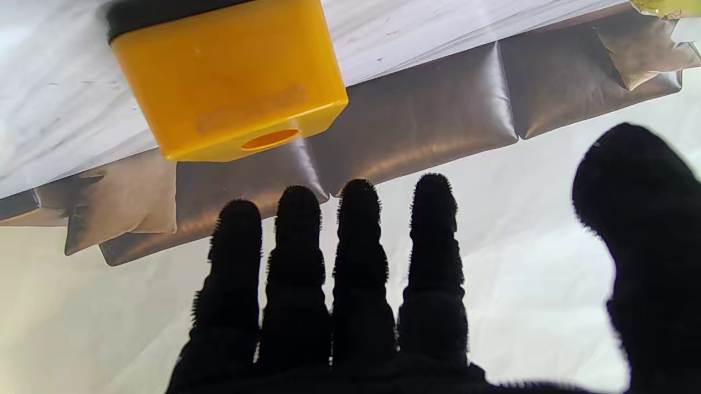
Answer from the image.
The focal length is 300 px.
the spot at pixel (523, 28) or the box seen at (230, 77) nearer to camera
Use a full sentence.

Comparing how far the spot at pixel (523, 28) and the box seen at (230, 77) are from the camera, the nearer is the box seen at (230, 77).

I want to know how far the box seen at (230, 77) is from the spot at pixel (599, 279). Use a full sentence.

The vector from the box seen at (230, 77) to the spot at pixel (599, 279) has a length of 78.3 cm.

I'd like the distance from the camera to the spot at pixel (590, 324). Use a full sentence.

The estimated depth of the spot at pixel (590, 324) from the camera is 62.2 cm.

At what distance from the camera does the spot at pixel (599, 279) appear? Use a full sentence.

From the lens, the spot at pixel (599, 279) is about 61.9 cm away.

